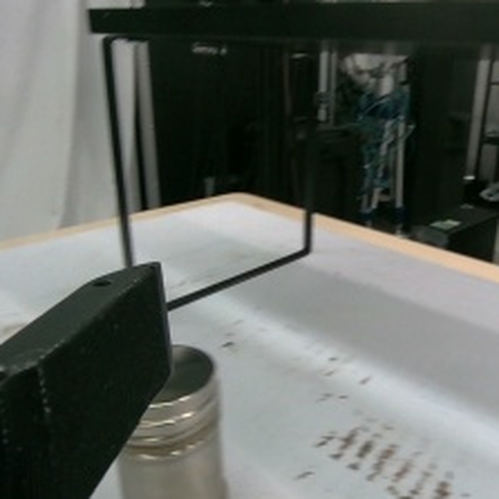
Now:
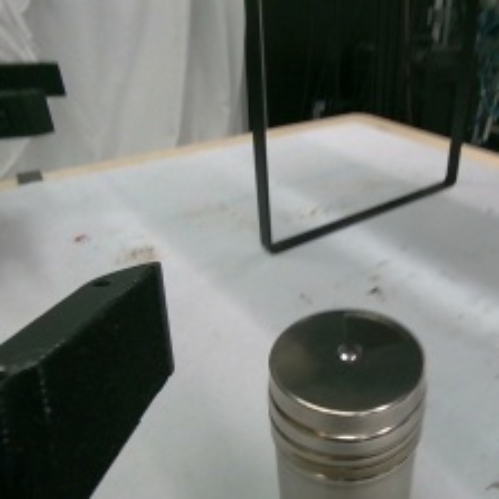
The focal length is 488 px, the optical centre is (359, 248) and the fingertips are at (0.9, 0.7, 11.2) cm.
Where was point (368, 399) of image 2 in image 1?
[177, 393]
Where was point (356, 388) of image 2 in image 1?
[167, 389]
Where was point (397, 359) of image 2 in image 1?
[197, 370]
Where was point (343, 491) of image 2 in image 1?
[163, 464]
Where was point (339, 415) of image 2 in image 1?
[160, 407]
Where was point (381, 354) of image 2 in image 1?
[187, 367]
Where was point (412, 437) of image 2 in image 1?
[210, 421]
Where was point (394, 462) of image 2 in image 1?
[197, 439]
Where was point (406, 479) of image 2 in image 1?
[212, 460]
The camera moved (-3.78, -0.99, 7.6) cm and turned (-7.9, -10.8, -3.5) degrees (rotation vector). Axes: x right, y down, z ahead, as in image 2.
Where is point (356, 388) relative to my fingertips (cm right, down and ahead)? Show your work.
Same point in image 1: (167, 389)
Lens distortion: small
Corrected for the turn = (167, 389) rotated by (7.9, 10.8, 3.5) degrees = (265, 305)
Parallax in x = 265 - 356 = -91 px
Pixels from centre = 265 - 359 = -94 px
Depth = (focal length * move right - pixels from centre * move ahead) / parallax = (488 * (-3.78) - (-94) * 7.6) / (-91) = (-1844.64 - (-714.4)) / (-91) = -1130.24 / (-91) = 12.4 cm
Right of the camera = (x - centre x) * depth / focal length = (356 - 359) * 12.4 / 488 = -0.1 cm
Down from the camera = (y - centre y) * depth / focal length = (388 - 248) * 12.4 / 488 = 3.6 cm
From the fingertips = (right, down, depth) - fingertips = (-0.1, 3.6, 12.4) - (0.9, 0.7, 11.2) = (-1.0, 2.9, 1.2) cm
Would closing now pinch that exact spot? no
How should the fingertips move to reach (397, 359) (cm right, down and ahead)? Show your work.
Same point in image 1: (197, 370)
Lens distortion: small
Corrected for the turn = (197, 370) rotated by (7.9, 10.8, 3.5) degrees = (292, 290)
Parallax in x = 292 - 397 = -105 px
Pixels from centre = 292 - 359 = -67 px
Depth = (focal length * move right - pixels from centre * move ahead) / parallax = (488 * (-3.78) - (-67) * 7.6) / (-105) = (-1844.64 - (-509.2)) / (-105) = -1335.44 / (-105) = 12.7 cm
Right of the camera = (x - centre x) * depth / focal length = (397 - 359) * 12.7 / 488 = 1.0 cm
Down from the camera = (y - centre y) * depth / focal length = (359 - 248) * 12.7 / 488 = 2.9 cm
From the fingertips = (right, down, depth) - fingertips = (1.0, 2.9, 12.7) - (0.9, 0.7, 11.2) = (0.1, 2.2, 1.5) cm
Would closing now pinch that exact spot? no
